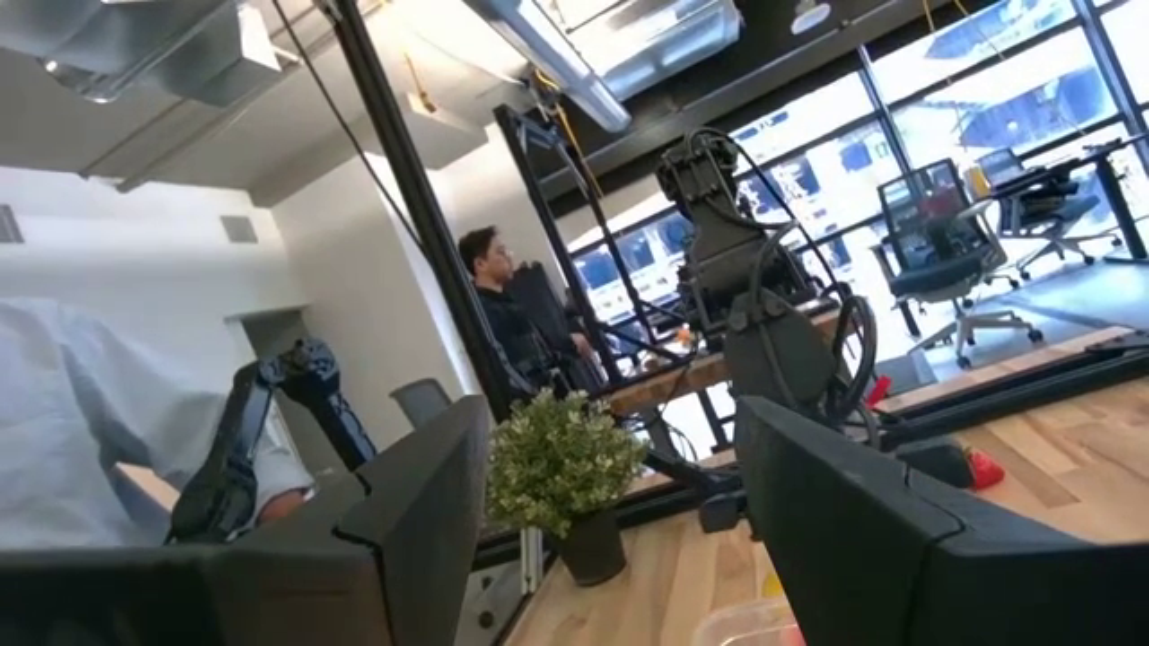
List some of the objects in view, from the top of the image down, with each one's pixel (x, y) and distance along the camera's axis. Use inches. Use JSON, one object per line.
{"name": "clear plastic container", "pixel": [634, 45], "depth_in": 146.2}
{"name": "black office chair", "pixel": [1034, 203], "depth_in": 159.4}
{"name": "black office chair", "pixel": [938, 246], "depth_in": 139.3}
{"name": "black office chair", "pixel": [421, 401], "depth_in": 109.4}
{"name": "green potted plant", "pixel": [561, 467], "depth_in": 24.5}

